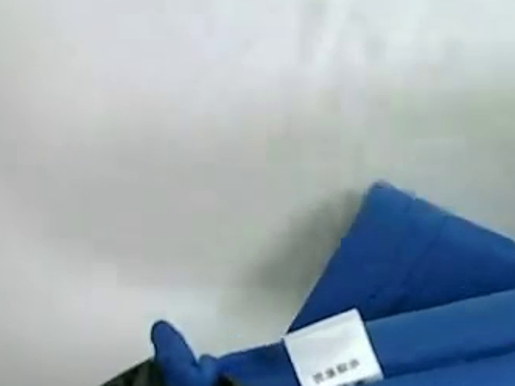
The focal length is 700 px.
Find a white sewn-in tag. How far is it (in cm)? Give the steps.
Position in the image: (333, 355)
Edge pixels: (295, 371), (370, 342)
Apparent span = √((370 − 295)² + (371 − 342)²) = 80 px
Physical span ≈ 1.7 cm
Depth = focal length × physical span ÷ apparent span = 700 × 1.7 ÷ 80 = 14.9 cm
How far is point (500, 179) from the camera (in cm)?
18.9
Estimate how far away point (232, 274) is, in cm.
20.3
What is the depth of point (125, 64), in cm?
19.1
